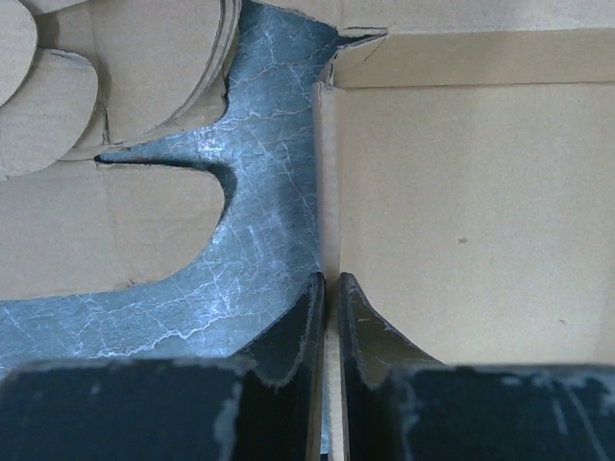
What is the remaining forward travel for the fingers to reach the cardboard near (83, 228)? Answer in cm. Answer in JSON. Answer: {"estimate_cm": 3.5}
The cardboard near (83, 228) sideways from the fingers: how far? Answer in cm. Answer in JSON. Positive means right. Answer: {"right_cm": -10.8}
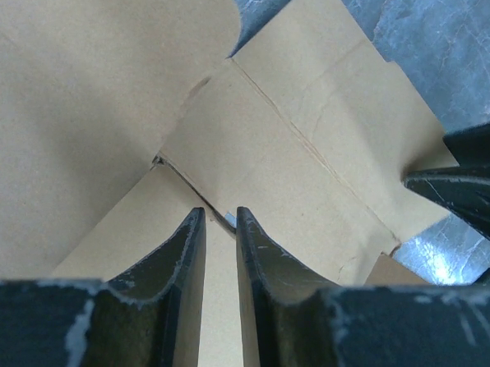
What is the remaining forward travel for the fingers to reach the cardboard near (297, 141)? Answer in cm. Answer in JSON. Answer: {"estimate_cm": 6.7}
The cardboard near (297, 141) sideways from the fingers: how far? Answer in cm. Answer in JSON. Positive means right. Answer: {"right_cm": 4.5}
